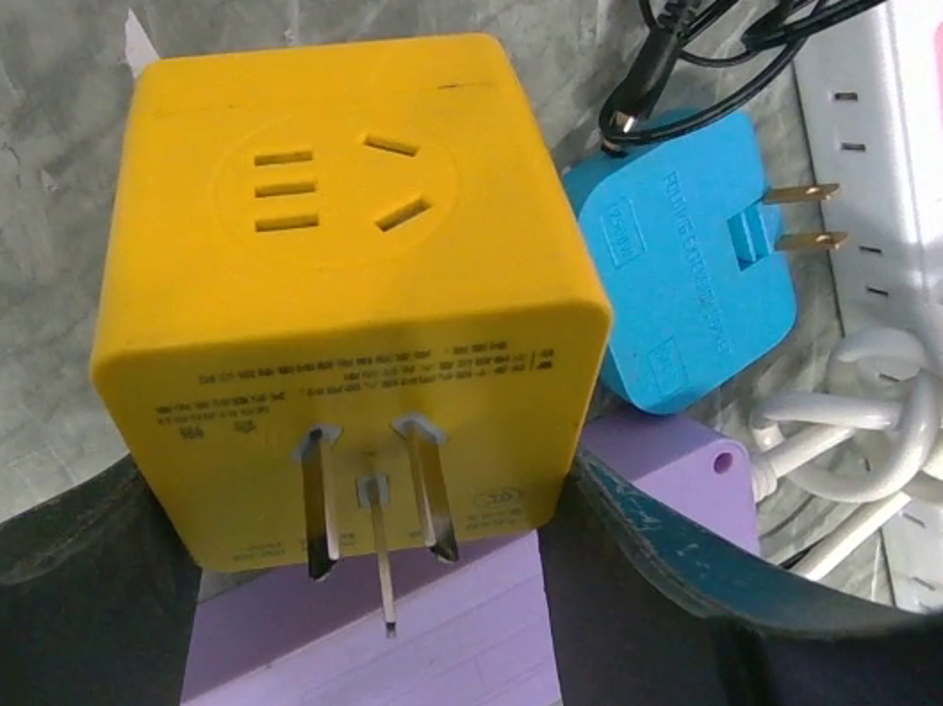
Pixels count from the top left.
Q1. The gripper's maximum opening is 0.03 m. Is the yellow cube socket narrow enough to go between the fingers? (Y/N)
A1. N

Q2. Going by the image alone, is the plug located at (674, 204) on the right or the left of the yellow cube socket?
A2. right

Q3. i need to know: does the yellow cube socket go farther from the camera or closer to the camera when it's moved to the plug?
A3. farther

